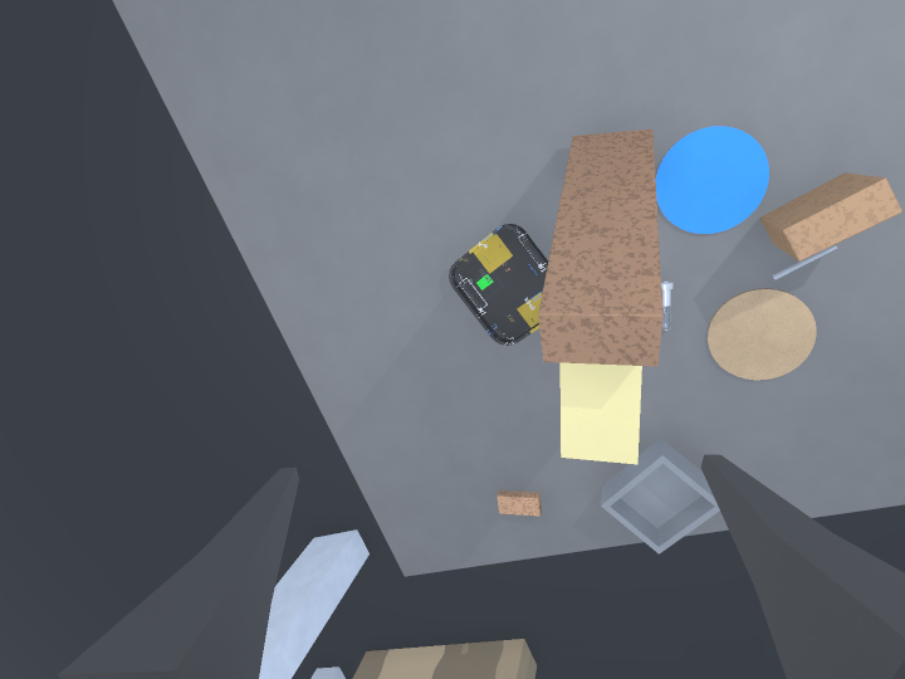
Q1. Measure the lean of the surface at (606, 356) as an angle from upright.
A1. 66 degrees

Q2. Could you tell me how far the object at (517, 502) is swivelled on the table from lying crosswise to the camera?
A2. 8 degrees

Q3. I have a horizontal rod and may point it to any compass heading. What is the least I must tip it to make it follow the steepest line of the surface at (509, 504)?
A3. 0 degrees

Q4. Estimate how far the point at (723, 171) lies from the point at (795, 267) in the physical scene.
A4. 11 cm

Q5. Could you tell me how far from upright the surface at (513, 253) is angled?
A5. 90 degrees

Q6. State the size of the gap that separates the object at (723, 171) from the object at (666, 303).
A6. 5 cm

